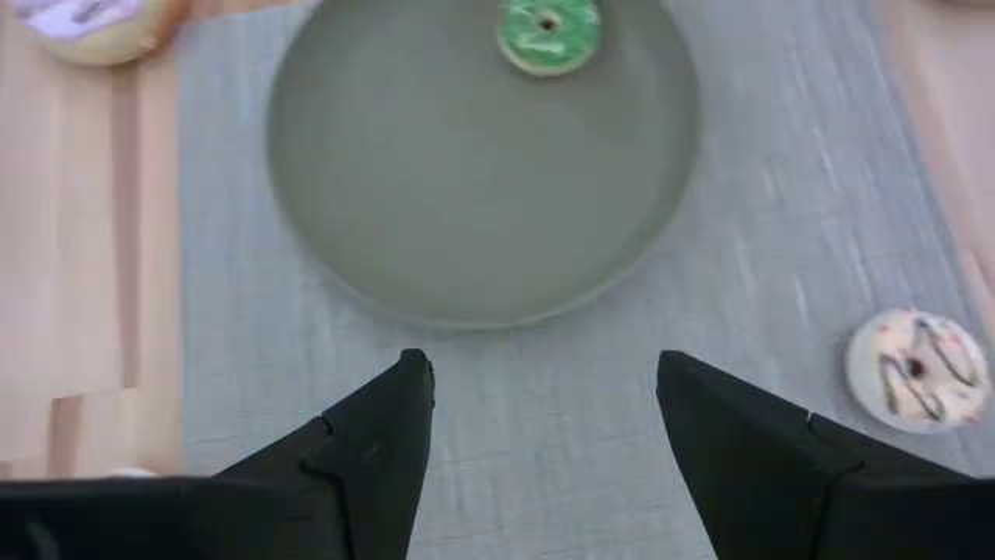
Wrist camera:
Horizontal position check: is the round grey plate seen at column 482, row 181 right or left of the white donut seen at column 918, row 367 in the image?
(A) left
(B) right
(A) left
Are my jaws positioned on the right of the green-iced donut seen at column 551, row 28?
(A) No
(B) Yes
(A) No
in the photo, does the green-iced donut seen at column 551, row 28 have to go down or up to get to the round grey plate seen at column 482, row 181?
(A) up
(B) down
(B) down
